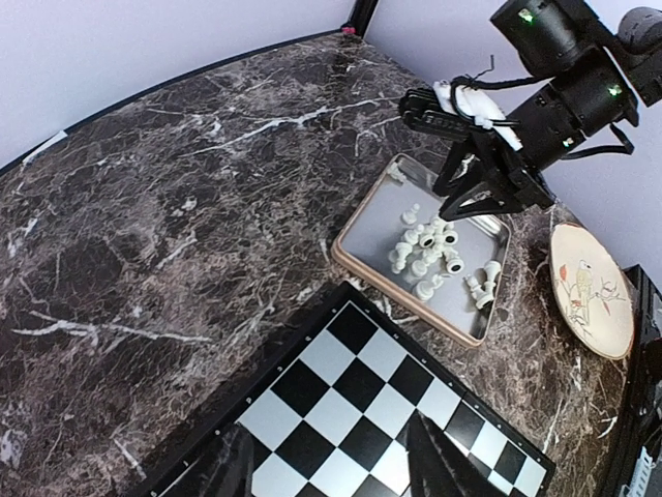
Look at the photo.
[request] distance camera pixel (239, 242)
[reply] About 301 mm.
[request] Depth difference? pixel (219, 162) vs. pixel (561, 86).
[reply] About 129 mm.
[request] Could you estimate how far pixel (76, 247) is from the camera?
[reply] About 255 mm.
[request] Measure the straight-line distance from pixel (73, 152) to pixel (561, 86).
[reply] About 451 mm.
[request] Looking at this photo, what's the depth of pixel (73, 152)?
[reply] About 298 mm.
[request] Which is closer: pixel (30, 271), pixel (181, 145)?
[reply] Pixel (30, 271).
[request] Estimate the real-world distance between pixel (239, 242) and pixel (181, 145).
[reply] About 131 mm.
